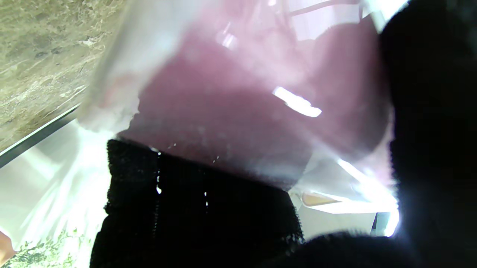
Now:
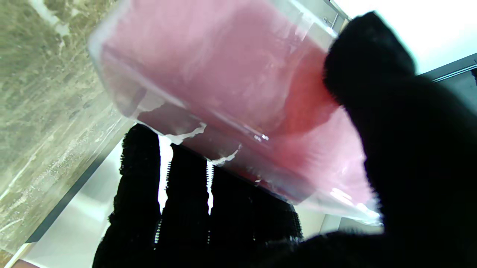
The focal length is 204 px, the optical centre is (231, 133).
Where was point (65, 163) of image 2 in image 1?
[24, 103]
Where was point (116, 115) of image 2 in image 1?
[87, 78]
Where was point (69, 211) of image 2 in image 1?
[19, 162]
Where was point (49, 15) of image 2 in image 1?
out of view
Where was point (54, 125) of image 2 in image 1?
[19, 56]
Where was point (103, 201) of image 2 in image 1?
[57, 160]
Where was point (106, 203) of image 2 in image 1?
[59, 163]
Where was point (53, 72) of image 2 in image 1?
[27, 5]
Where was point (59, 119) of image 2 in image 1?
[26, 53]
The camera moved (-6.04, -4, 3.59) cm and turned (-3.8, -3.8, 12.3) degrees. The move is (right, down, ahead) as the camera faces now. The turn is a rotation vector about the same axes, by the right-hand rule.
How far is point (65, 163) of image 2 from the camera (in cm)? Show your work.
Same point in image 1: (24, 103)
Lens distortion: too large to triangulate
Depth by eye ≈ 27.0 cm
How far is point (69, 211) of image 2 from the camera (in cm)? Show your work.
Same point in image 1: (19, 162)
Lens distortion: small
With the camera's turn undone = (19, 162) rotated by (3.8, 3.8, -12.3) degrees = (56, 187)
Parallax in y = 187 − 211 = -24 px
Pixels from centre = 187 − 133 = 54 px
Depth = (focal length × move down − pixels from centre × move ahead) / parallax = (204 × (-4) − 54 × 3.59) / (-24) = (-816 − 193.86) / (-24) = -1009.86 / (-24) = 42.1 cm
